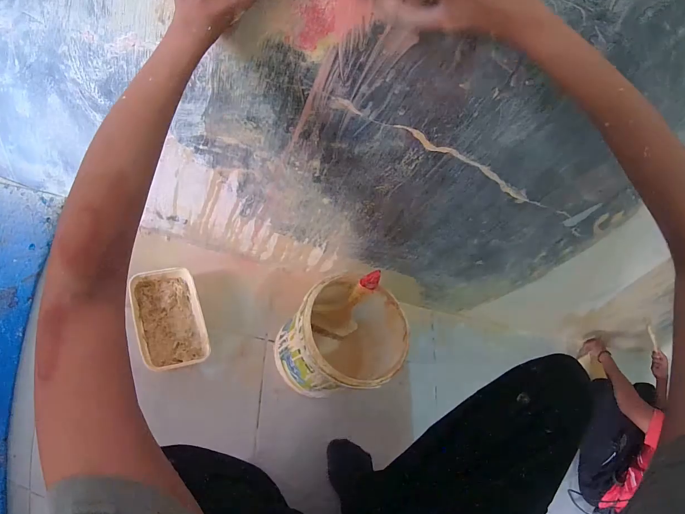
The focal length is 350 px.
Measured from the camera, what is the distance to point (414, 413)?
67.5cm

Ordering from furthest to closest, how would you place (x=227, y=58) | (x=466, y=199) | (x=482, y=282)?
(x=482, y=282), (x=466, y=199), (x=227, y=58)

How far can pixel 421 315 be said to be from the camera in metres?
0.793

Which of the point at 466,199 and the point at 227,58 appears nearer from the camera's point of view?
the point at 227,58

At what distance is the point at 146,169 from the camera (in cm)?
21.8

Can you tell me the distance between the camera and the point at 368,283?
1.788 feet

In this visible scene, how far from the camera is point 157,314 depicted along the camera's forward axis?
53.4 centimetres

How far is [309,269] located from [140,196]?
0.485m

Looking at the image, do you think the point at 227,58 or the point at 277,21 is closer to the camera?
the point at 277,21

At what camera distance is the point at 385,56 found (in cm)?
32.1

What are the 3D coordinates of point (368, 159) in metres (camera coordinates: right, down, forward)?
(0.035, -0.130, 0.447)

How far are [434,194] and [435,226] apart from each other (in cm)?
7.9

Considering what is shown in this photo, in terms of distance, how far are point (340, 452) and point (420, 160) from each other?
528mm

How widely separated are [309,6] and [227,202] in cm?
34.6

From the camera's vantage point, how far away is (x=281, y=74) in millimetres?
343

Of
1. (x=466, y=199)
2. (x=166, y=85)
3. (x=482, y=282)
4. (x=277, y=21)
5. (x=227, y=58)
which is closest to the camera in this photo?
(x=166, y=85)

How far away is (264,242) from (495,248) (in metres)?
0.436

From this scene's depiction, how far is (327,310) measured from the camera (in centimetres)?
61.6

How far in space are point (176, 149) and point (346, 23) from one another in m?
0.299

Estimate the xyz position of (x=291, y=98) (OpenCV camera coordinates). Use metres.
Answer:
(-0.059, -0.186, 0.371)

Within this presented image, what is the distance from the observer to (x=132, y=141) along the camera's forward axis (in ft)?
0.641

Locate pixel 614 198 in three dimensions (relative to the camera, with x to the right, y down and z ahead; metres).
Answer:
(0.478, -0.095, 0.456)
